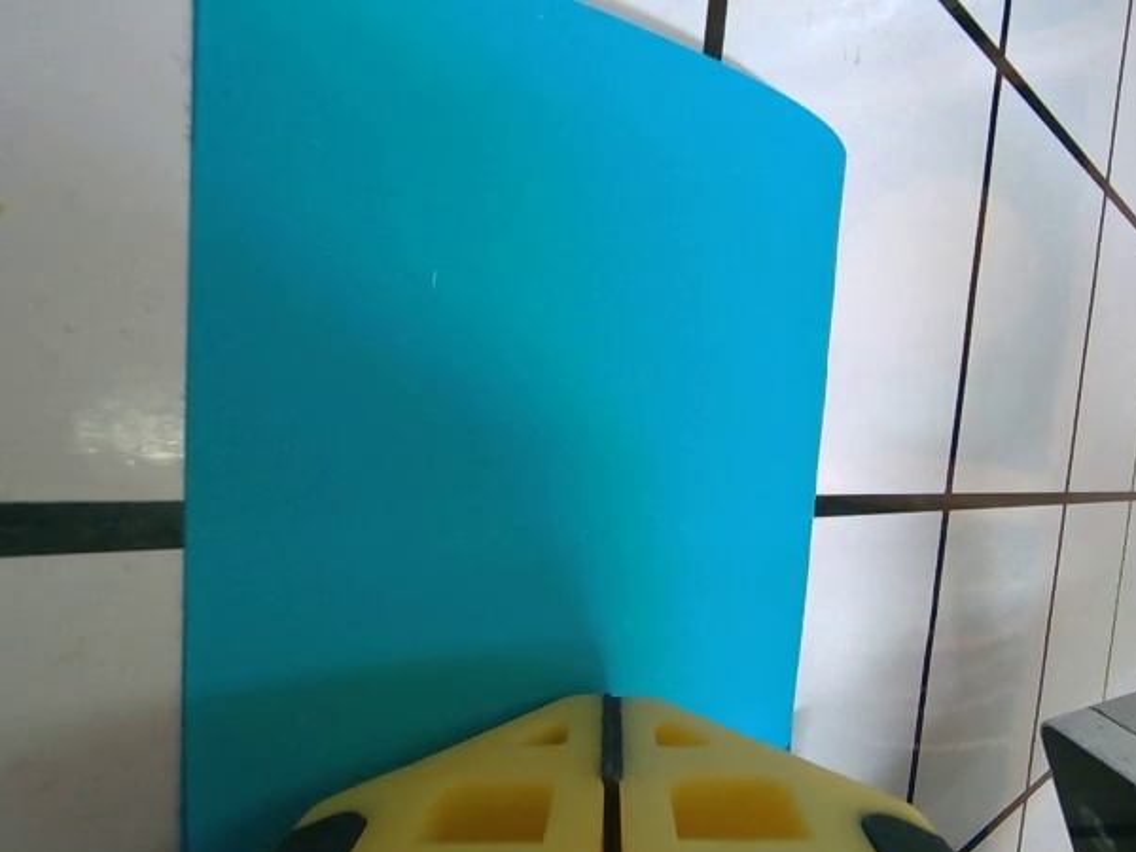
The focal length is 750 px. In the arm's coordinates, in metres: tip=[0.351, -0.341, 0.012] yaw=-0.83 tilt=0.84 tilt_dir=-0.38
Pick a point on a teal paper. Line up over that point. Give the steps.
Teal paper: at (514, 245)
Spot straight below the gripper: (586, 719)
Error right in the image: about -0.012 m
Error up in the image: about 0.058 m
Image right, in the arm's axes = (cos(yaw), sin(yaw)) = (cos(-0.83), sin(-0.83)) = (0.675, -0.738)
Image up, in the arm's axes = (-sin(yaw), cos(yaw)) = (0.738, 0.675)
Move = error right * image right + error up * image up = -0.012 * (0.675, -0.738) + 0.058 * (0.738, 0.675) = (0.035, 0.048) m
Goal = tip + move = (0.351, -0.341) + (0.035, 0.048) = (0.386, -0.293) m
Length of the move = sqrt(0.035^2 + 0.048^2) = 0.059 m
Lined up before the move (within 0.02 m)? 0.059 >= 0.02, so no
